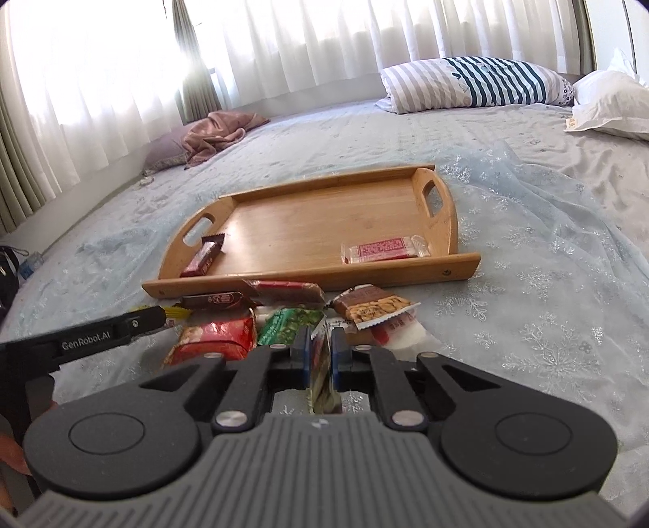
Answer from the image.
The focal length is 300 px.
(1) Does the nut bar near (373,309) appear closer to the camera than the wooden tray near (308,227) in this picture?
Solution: yes
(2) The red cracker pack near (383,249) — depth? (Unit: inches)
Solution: 11.6 in
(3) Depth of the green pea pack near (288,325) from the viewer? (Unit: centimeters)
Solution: 21.3 cm
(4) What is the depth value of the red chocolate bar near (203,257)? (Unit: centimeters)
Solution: 35.5 cm
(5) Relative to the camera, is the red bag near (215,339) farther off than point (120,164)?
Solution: no
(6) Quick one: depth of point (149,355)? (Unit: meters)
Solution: 0.257 m
